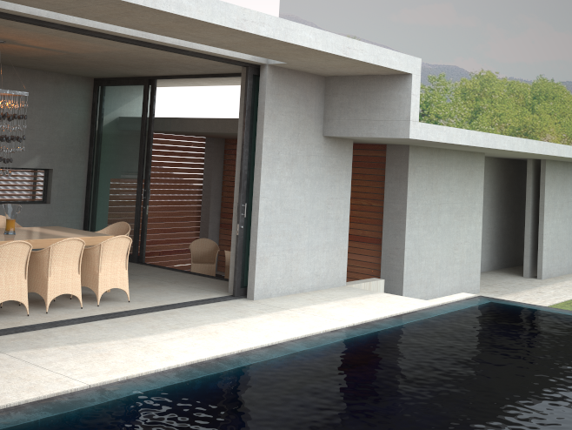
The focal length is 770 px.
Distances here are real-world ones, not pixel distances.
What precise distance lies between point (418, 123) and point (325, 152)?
1583mm

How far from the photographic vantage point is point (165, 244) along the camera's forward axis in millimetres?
16602

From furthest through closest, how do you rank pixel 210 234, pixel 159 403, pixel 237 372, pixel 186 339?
pixel 210 234 → pixel 186 339 → pixel 237 372 → pixel 159 403

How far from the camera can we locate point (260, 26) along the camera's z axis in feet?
26.6

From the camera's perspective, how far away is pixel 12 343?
25.3ft

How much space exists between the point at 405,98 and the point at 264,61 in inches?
82.1

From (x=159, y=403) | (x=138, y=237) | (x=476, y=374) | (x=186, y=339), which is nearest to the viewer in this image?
(x=159, y=403)

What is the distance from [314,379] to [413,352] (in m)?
1.68

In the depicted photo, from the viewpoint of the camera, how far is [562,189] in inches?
809

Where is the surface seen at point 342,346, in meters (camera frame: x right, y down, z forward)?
(0.60, 1.39, 8.50)

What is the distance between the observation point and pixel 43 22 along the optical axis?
25.9 feet

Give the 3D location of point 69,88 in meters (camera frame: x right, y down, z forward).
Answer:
(-3.95, -2.28, 13.69)

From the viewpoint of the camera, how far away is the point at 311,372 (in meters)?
7.42

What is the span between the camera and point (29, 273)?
30.3 ft

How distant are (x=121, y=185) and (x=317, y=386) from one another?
7.68m

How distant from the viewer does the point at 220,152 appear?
1705 cm

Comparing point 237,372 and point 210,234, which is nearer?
point 237,372

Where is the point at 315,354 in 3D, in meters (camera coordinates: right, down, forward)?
(0.30, 1.40, 8.09)

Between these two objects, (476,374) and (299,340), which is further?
(299,340)

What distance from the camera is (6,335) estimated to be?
26.2 feet

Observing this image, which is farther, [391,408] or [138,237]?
[138,237]

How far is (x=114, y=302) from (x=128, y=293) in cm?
20

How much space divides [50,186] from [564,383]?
9.34 metres
